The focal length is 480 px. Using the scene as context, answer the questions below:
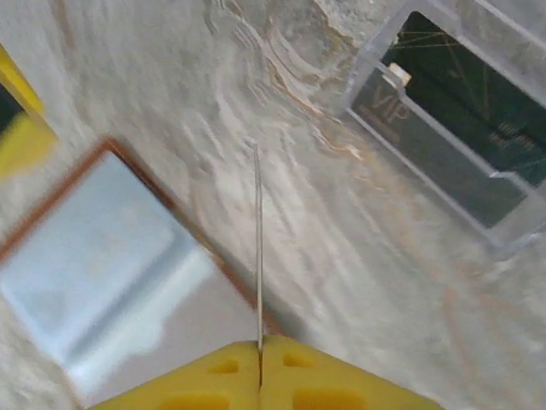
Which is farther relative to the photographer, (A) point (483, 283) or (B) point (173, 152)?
(B) point (173, 152)

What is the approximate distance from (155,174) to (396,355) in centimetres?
15.2

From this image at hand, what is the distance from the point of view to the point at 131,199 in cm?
25.0

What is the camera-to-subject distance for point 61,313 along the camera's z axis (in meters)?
0.247

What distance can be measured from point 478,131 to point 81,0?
24.9 cm

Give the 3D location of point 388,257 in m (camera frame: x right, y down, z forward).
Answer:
(0.054, 0.024, 0.230)

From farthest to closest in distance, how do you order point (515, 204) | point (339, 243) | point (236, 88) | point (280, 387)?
point (236, 88) > point (339, 243) > point (515, 204) > point (280, 387)

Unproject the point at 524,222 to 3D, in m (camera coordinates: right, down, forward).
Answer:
(0.113, 0.008, 0.220)

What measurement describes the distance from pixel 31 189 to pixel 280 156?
0.150 meters

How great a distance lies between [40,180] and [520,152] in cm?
25.0

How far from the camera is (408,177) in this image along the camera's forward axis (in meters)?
0.234

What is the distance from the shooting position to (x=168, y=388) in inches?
2.86

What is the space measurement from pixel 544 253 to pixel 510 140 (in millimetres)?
59

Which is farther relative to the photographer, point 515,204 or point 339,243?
point 339,243

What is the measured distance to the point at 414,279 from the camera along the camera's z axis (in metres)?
0.226

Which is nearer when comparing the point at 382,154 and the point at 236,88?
the point at 382,154

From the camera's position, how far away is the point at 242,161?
25.4 cm

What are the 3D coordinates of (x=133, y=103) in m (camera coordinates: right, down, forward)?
(-0.081, -0.059, 0.274)

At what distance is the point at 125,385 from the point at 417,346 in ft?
0.461

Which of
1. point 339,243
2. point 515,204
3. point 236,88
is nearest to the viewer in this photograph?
point 515,204

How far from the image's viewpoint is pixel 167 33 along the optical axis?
277 millimetres

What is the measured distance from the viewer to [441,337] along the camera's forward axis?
219 mm

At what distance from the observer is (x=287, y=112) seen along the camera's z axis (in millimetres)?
253
